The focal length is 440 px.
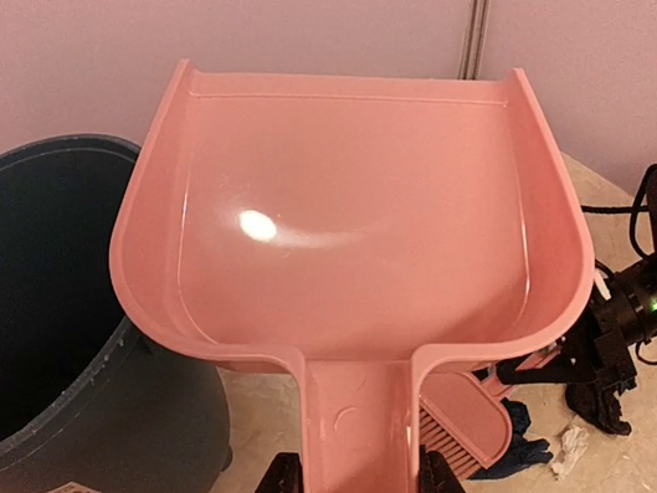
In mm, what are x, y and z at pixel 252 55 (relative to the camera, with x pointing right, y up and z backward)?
(-109, 269, -575)

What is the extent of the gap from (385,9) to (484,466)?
26.73 inches

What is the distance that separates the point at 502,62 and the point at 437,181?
0.83 metres

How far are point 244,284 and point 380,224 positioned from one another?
4.9cm

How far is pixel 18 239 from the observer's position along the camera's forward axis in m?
0.30

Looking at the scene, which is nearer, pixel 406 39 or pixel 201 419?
pixel 201 419

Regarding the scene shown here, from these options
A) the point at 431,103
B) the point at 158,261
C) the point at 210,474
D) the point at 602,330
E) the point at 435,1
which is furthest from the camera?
the point at 435,1

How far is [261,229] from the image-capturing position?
5.77 inches

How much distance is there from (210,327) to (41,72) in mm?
461

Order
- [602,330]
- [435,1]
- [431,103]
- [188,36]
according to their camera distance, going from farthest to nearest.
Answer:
[435,1], [188,36], [602,330], [431,103]

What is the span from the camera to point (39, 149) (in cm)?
27.7

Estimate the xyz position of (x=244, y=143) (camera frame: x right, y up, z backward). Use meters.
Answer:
(-0.031, 0.038, -0.158)

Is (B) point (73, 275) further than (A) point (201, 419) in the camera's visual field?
Yes

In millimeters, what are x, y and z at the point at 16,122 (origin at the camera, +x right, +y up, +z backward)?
(-370, 147, -415)

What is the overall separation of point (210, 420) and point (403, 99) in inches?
10.17

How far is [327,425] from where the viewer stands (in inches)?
3.39

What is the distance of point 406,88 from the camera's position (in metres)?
0.16

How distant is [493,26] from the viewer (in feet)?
2.58

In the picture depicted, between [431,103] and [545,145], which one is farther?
[431,103]

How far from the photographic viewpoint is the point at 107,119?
49.6 cm

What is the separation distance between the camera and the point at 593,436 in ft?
1.21

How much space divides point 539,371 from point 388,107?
24.9 cm

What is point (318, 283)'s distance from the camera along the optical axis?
0.14 m
